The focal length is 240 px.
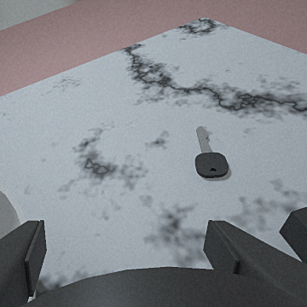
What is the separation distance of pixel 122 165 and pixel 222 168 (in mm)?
74

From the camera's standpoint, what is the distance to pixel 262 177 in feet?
0.589

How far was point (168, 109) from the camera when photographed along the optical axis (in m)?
0.240

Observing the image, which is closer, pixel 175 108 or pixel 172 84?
pixel 175 108

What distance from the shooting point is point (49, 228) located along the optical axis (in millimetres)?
162

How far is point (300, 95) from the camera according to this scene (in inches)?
9.20

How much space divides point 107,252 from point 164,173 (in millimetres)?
71

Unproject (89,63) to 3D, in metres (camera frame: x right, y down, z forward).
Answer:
(-0.090, -0.127, 0.329)

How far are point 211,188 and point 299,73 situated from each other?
15.8cm

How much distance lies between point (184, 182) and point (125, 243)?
6.0 cm

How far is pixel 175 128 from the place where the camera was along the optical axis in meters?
0.221

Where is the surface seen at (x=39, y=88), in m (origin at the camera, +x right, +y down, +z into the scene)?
(-0.151, -0.086, 0.299)

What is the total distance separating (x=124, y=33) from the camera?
2.604 m

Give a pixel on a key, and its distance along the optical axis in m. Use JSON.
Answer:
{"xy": [209, 159], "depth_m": 0.190}

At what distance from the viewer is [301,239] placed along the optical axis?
0.137 meters

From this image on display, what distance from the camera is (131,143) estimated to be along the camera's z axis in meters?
0.213
